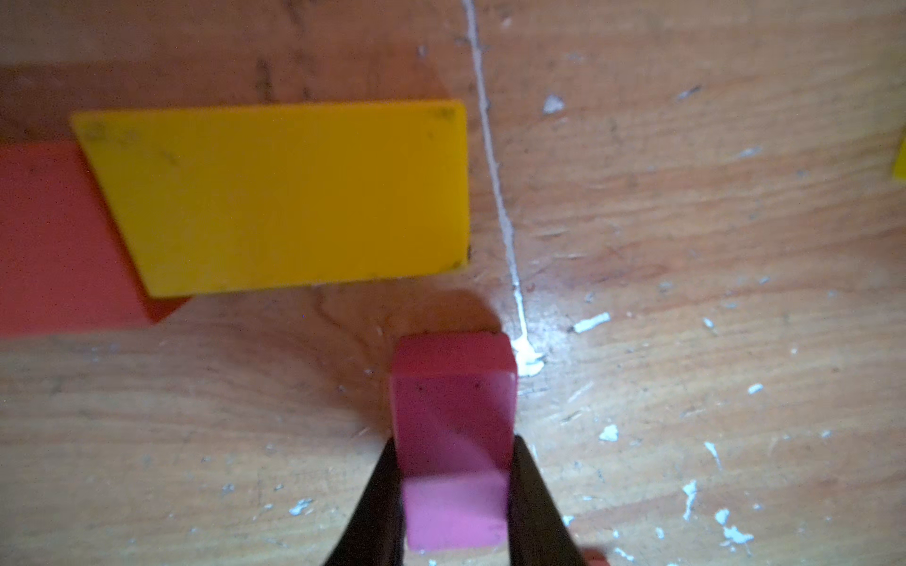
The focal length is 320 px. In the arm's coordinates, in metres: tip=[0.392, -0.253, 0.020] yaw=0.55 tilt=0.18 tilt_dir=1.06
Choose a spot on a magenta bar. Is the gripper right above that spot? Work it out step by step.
Magenta bar: pixel (453, 391)
Where the gripper would land: (457, 452)
Error right in the image ~ -0.003 m
Error up in the image ~ 0.036 m
Image right, in the arm's axes = (cos(yaw), sin(yaw)) = (cos(0.55), sin(0.55)) = (0.853, 0.523)
Image up, in the arm's axes = (-sin(yaw), cos(yaw)) = (-0.523, 0.853)
Move = error right * image right + error up * image up = -0.003 * (0.853, 0.523) + 0.036 * (-0.523, 0.853) = (-0.021, 0.029) m
New position = tip + move = (0.392, -0.253) + (-0.021, 0.029) = (0.371, -0.224) m
Length of the move = sqrt((-0.021)**2 + 0.029**2) = 0.036 m
Lined up (within 0.02 m)? 0.036 >= 0.02, so no
